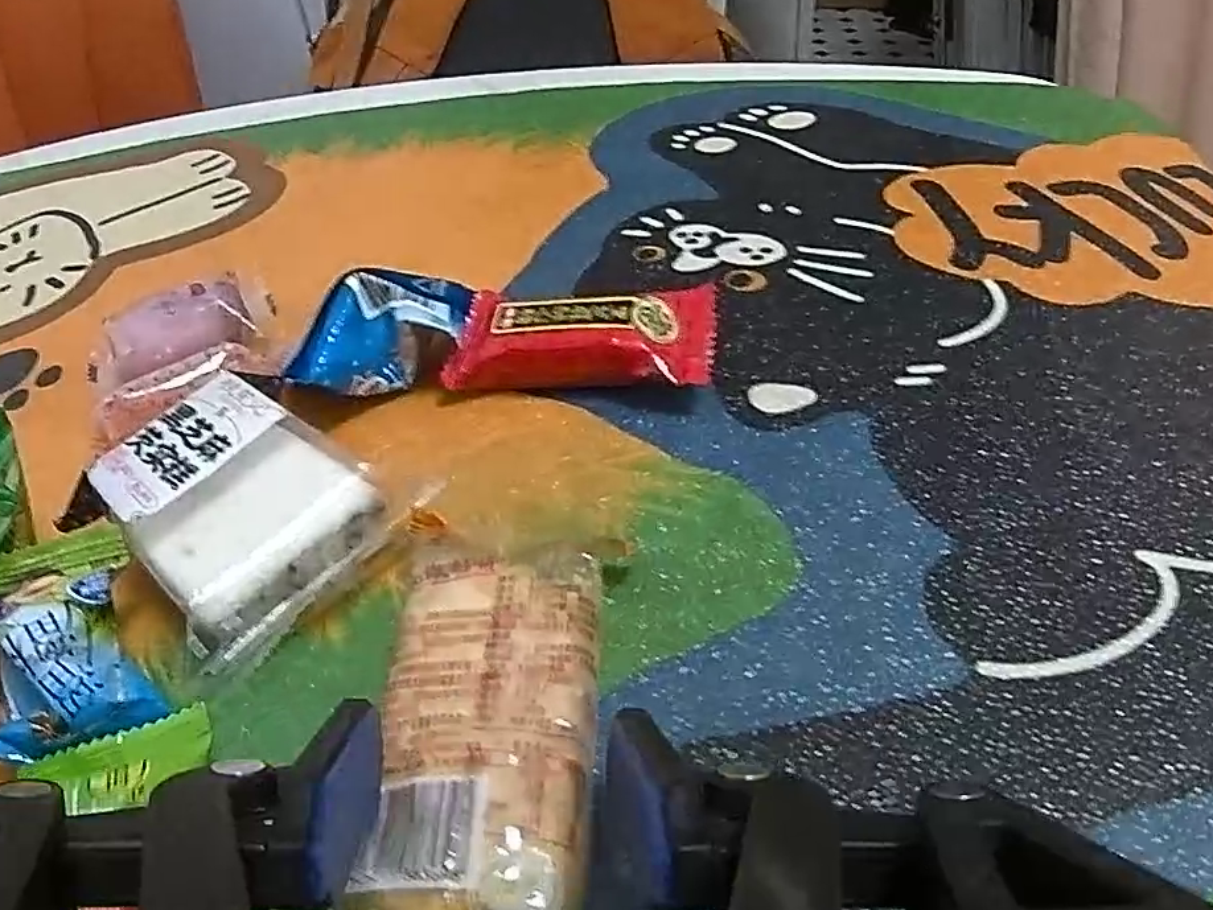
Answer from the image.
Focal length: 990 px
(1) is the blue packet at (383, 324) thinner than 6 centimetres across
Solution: Yep.
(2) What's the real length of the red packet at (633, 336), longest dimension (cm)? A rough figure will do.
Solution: ~7 centimetres.
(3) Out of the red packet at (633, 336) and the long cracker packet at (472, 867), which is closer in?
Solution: The long cracker packet.
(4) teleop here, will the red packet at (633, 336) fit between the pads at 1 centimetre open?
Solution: Nope.
